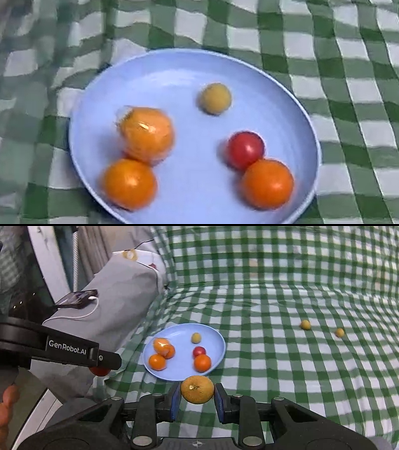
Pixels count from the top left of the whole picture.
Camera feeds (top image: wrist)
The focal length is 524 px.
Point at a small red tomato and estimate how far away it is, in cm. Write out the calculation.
Position in the image: (245, 149)
Opposite edges: (225, 163), (260, 137)
Apparent size = √((260 − 225)² + (163 − 137)²) = 44 px
Physical size ≈ 3.3 cm
Depth = focal length × physical size / apparent size = 524 × 3.3 / 44 = 39.3 cm
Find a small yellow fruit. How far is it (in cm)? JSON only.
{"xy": [214, 98], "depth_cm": 43.1}
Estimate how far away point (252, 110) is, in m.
0.446
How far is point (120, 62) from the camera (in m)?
0.431
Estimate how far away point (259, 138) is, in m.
0.403
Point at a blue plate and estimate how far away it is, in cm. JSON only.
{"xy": [178, 76], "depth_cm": 45.3}
